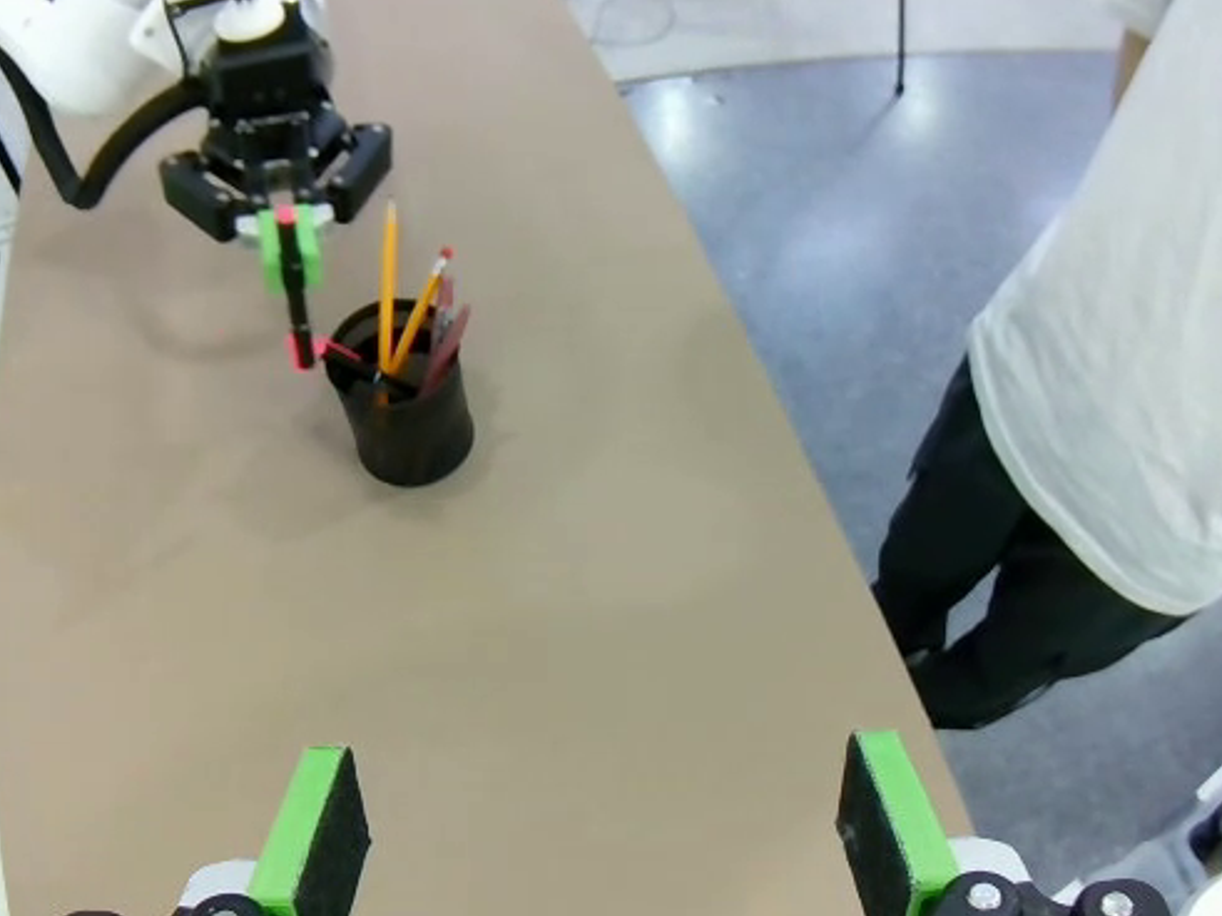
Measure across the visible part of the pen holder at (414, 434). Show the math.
Actual span ≈ 7.3 cm
Edges: (348, 414), (459, 371)
Apparent span = sqrt((459 - 348)^2 + (414 - 371)^2) = 119 px
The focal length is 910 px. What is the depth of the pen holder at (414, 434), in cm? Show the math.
Depth = focal length * actual span / apparent span = 910 * 7.3 / 119 = 55.8 cm
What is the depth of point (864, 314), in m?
1.901
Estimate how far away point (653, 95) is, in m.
2.258
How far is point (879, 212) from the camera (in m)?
2.063
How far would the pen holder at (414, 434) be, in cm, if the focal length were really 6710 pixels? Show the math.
Depth = focal length * actual span / apparent span = 6710 * 7.3 / 119 = 411.6 cm
